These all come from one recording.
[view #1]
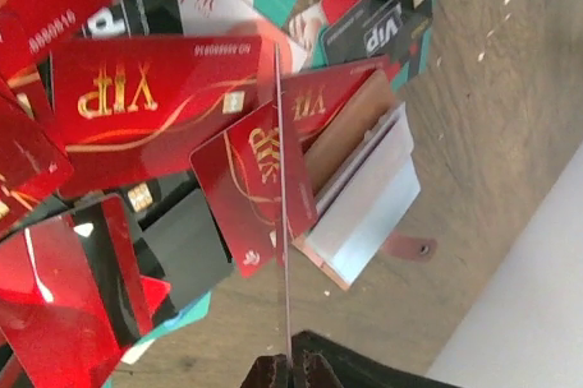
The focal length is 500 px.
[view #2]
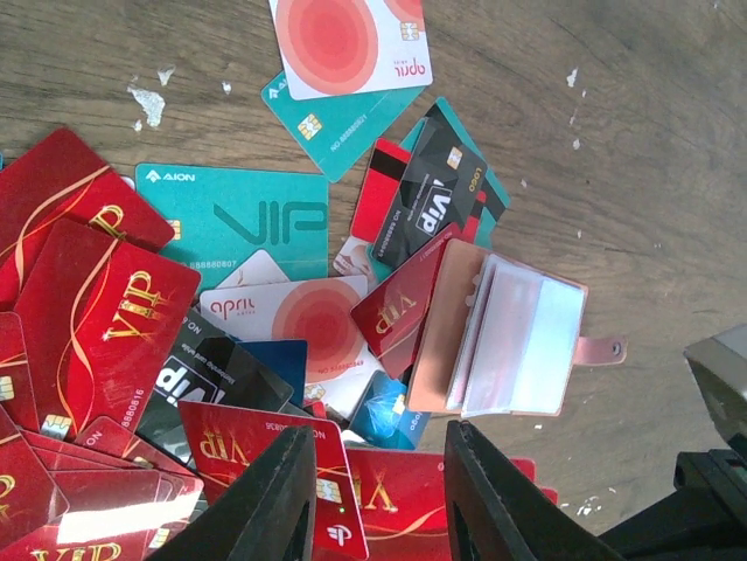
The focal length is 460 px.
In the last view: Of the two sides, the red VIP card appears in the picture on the left.
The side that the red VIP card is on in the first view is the left.
